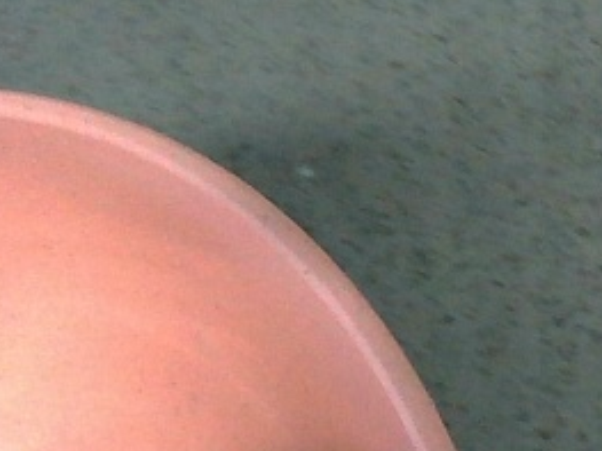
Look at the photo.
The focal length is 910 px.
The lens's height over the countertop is 20.9cm.
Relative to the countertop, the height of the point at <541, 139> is 0.0cm.
